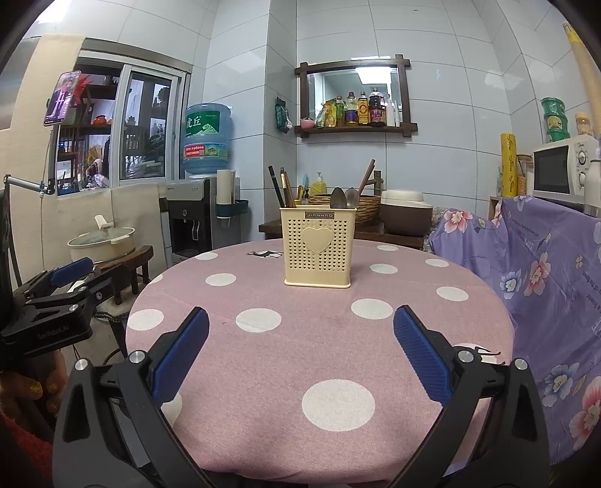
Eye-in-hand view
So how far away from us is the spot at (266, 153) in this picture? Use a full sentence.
Measured from the camera, the spot at (266, 153) is 1.163 m away.
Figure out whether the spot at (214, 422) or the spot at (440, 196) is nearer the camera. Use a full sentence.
Looking at the spot at (440, 196) and the spot at (214, 422), the camera sits closer to the spot at (214, 422).
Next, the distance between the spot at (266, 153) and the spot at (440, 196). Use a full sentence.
The real-world distance between the spot at (266, 153) and the spot at (440, 196) is approximately 1.036 m.
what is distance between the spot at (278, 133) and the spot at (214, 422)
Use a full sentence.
A string stretched from the spot at (278, 133) to the spot at (214, 422) would measure 1.350 m.
